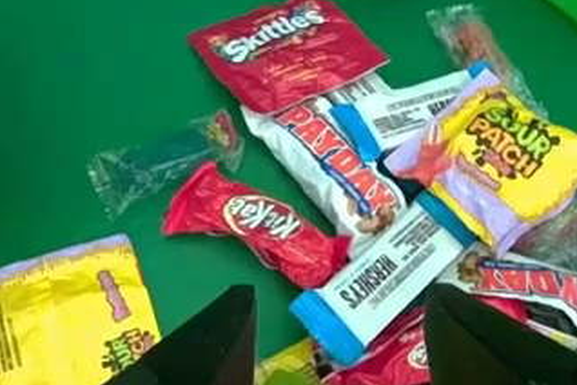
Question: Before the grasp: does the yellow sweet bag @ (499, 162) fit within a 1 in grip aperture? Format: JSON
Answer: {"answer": false}

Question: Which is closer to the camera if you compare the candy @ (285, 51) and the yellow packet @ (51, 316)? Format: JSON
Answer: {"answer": "yellow packet"}

